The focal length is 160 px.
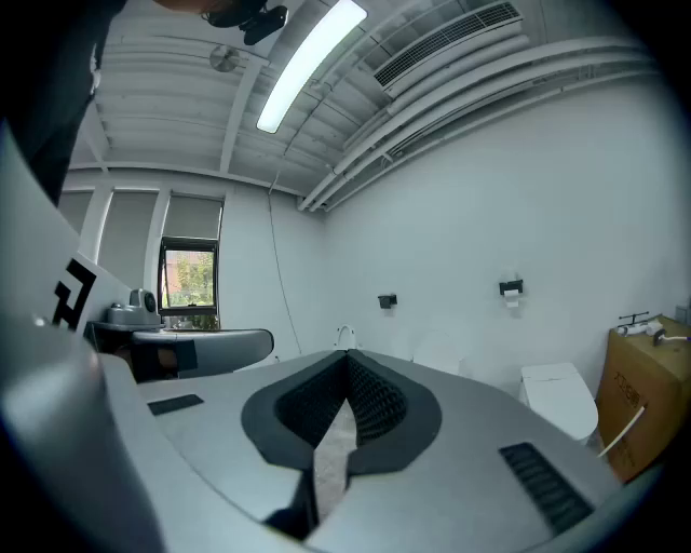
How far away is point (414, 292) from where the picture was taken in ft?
5.004

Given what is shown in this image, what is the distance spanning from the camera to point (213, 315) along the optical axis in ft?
5.575

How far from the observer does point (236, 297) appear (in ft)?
5.615

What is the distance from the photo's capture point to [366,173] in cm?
196.1

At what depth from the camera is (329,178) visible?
1779 mm

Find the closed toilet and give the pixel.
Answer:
[559,398]

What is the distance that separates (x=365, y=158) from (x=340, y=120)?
19.67 inches

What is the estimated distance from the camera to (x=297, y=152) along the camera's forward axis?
171.3 cm

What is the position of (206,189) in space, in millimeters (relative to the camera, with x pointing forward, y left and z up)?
(1589, 1814, 1053)

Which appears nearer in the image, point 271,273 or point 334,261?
point 271,273

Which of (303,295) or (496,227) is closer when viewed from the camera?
(496,227)

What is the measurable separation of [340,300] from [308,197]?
5.085 ft

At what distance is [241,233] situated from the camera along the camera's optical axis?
1842 millimetres

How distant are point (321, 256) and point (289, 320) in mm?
1083

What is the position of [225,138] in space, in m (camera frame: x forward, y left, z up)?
(1.124, 1.217, 1.319)

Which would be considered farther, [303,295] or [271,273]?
[303,295]

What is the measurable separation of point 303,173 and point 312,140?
571 millimetres

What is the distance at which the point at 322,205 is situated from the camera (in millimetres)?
2557
